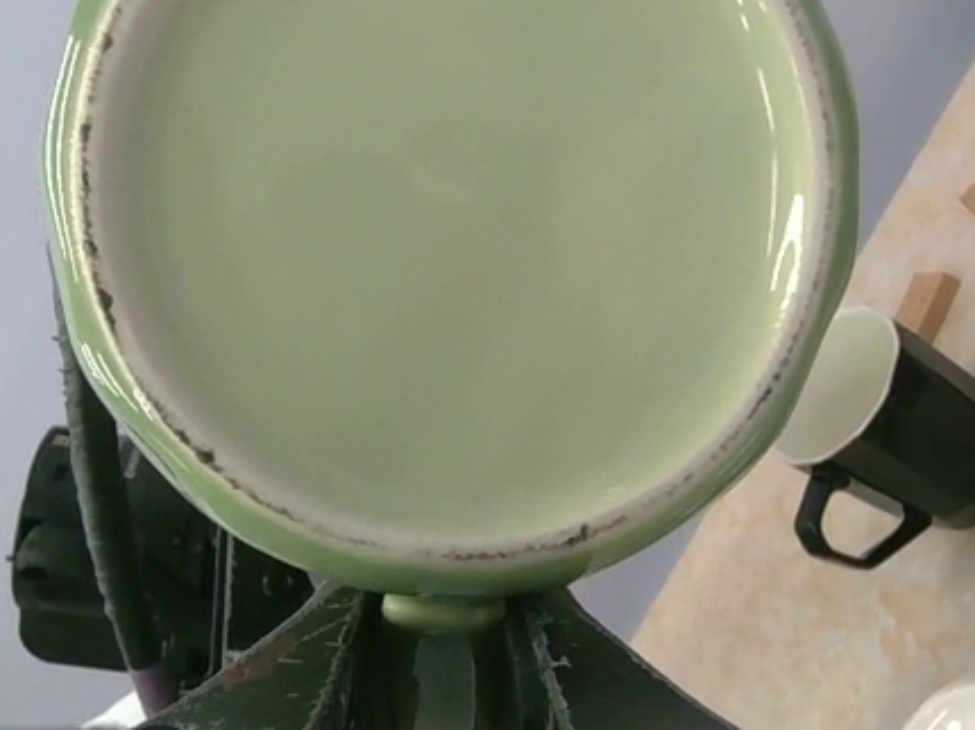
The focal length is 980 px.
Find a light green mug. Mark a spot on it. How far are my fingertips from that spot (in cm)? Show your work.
Where the fingertips would meet: at (452, 548), depth ≈ 14.9 cm
Light green mug: at (454, 157), depth ≈ 8.8 cm
Forward = object depth - fingertip depth = 8.8 - 14.9 = -6.1 cm
Right of the fingertips ≈ 0.2 cm
Down from the fingertips ≈ -4.3 cm
Straight-line distance = √(forward² + right² + down²) = √((-6.1)² + 0.2² + (-4.3)²) = 7.5 cm
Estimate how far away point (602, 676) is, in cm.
8.9
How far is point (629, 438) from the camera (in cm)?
9.3
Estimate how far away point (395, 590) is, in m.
0.097
